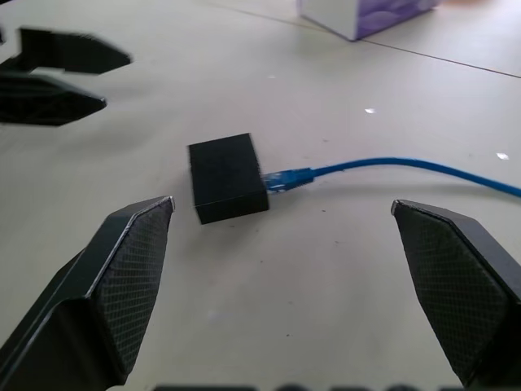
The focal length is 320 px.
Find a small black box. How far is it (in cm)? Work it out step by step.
Pixel: (229, 187)
Edge pixels: (192, 185), (259, 170)
Apparent span = √((259 - 192)² + (185 - 170)²) = 69 px
Real span ≈ 4.1 cm
Depth = focal length × real span / apparent span = 320 × 4.1 / 69 = 19.0 cm
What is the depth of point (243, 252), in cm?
18.1
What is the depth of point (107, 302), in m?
0.061
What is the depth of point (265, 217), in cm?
19.6
